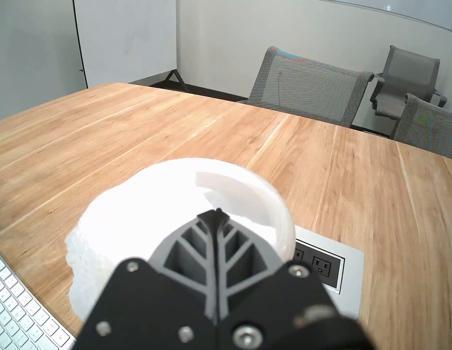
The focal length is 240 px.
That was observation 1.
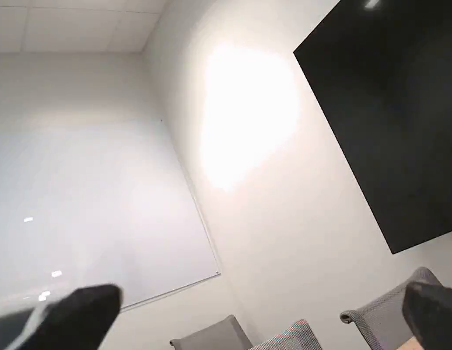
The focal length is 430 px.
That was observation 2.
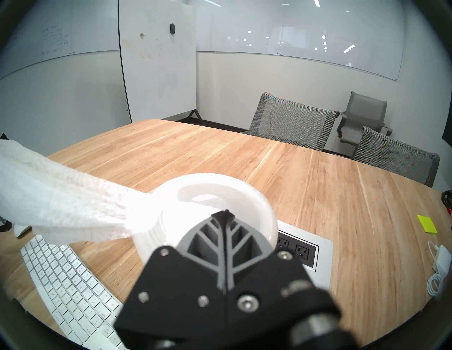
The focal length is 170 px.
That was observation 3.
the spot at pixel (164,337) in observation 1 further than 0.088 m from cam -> No.
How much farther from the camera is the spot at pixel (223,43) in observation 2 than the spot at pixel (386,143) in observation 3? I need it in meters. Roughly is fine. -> 1.8 m.
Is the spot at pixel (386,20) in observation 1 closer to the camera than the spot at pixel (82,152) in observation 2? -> Yes.
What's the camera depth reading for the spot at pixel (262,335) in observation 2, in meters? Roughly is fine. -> 2.6 m.
